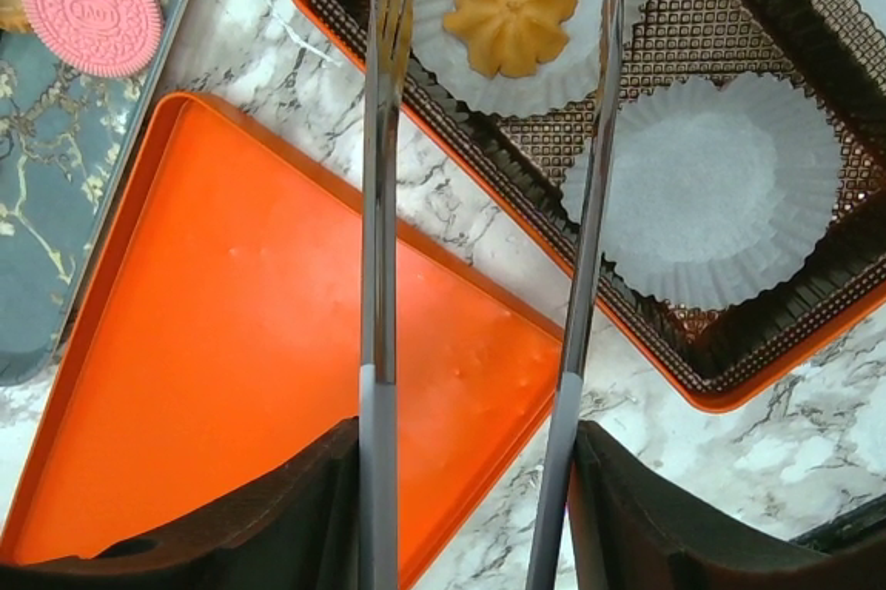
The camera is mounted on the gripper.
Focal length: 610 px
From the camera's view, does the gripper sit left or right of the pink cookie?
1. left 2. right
2
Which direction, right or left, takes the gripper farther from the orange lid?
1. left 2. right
2
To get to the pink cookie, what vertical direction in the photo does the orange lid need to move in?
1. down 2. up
2
